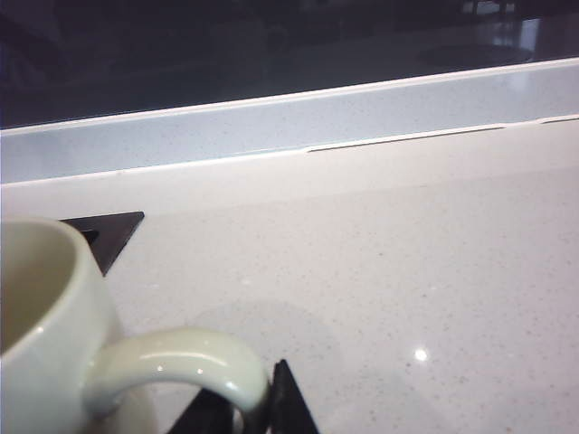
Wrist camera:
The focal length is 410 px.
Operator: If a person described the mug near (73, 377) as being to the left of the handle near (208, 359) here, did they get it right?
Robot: Yes.
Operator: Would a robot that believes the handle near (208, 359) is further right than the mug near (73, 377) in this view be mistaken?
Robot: No.
